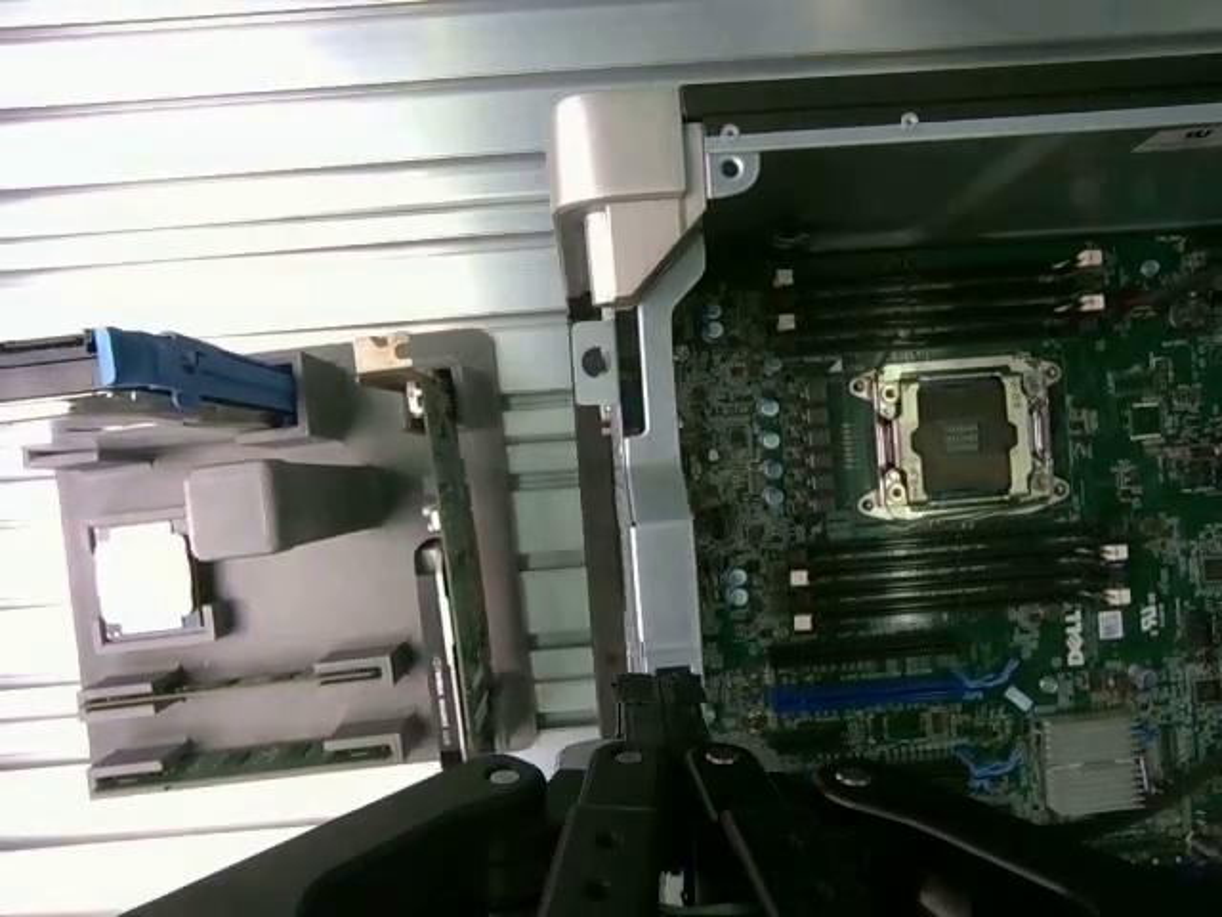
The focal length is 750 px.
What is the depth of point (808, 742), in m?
0.356
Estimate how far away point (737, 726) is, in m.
0.355
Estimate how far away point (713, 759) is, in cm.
10.8
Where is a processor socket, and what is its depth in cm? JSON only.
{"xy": [961, 425], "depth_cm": 35.4}
